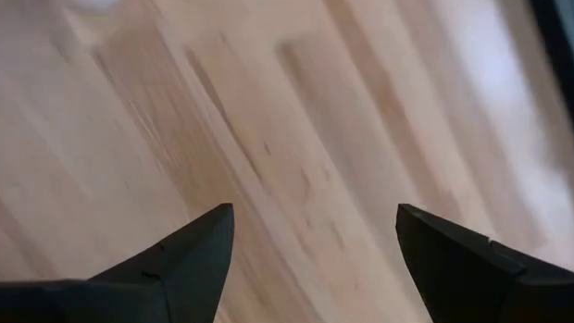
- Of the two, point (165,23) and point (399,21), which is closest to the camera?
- Point (165,23).
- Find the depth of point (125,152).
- Around 0.17 m.
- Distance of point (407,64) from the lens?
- Around 0.20 m.
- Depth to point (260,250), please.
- Around 0.19 m.
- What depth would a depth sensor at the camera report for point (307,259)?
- Around 0.20 m.
